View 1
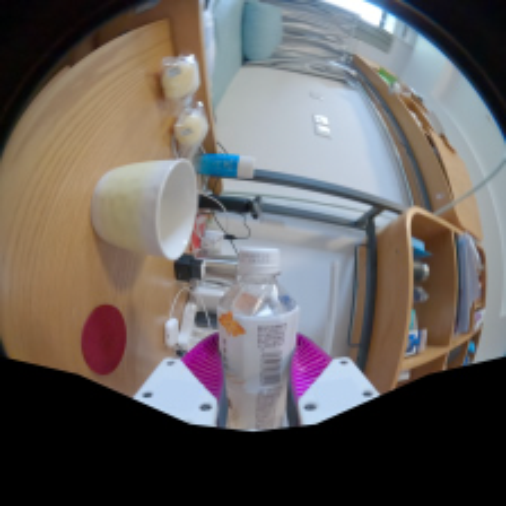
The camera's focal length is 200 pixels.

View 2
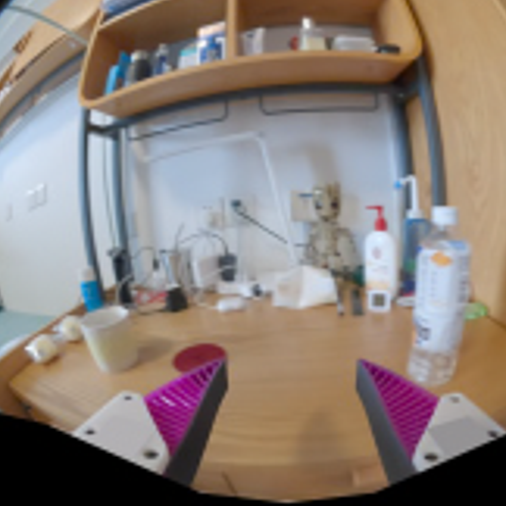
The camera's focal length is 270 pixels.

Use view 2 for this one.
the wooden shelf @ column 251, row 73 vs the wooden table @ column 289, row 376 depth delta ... 281mm.
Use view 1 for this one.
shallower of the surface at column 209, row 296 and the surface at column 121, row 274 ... The surface at column 121, row 274.
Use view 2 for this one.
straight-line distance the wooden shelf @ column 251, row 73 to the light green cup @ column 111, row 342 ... 809mm.
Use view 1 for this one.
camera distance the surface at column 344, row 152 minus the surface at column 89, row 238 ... 761mm.
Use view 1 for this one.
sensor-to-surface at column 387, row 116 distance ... 940mm.
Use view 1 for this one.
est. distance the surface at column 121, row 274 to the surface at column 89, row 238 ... 88mm.
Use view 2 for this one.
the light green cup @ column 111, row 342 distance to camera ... 459mm.
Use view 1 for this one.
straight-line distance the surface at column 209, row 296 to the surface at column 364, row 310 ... 538mm.
